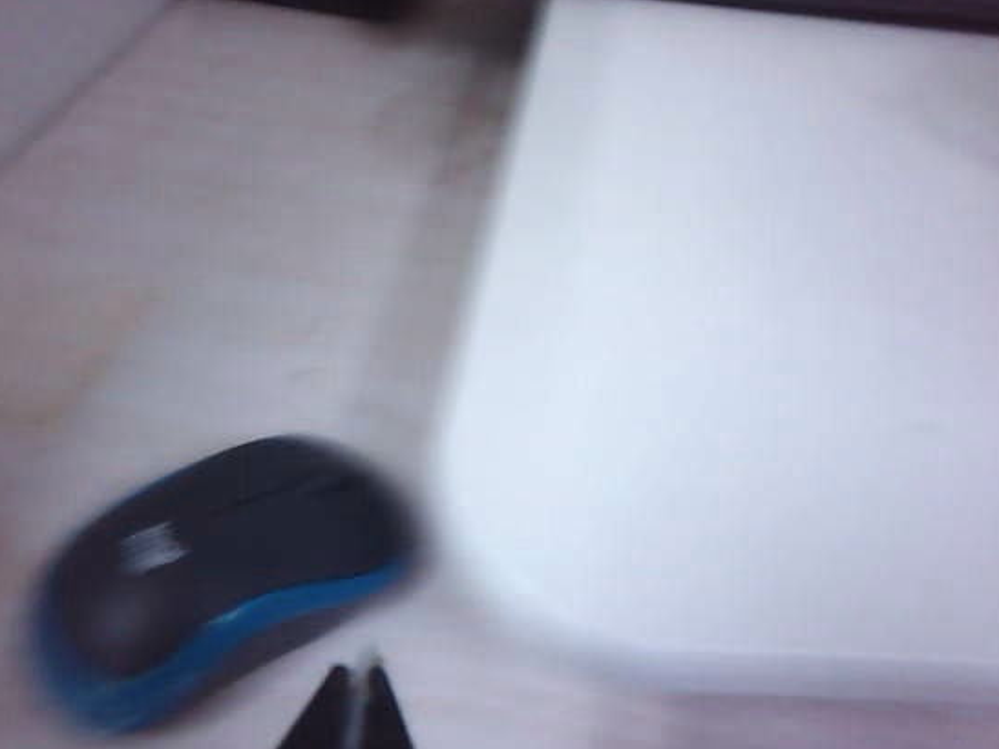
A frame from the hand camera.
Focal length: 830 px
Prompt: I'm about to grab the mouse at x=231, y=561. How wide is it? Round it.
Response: 5 cm

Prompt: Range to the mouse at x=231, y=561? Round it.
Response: 19 cm

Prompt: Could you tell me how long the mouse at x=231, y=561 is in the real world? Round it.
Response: 9 cm

